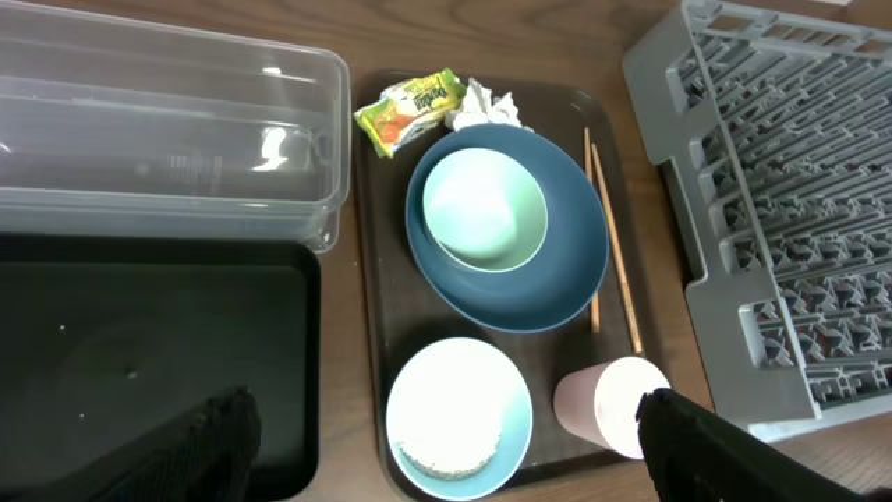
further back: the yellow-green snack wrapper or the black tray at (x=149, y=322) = yellow-green snack wrapper
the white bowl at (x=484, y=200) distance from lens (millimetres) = 453
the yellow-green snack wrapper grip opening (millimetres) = 53
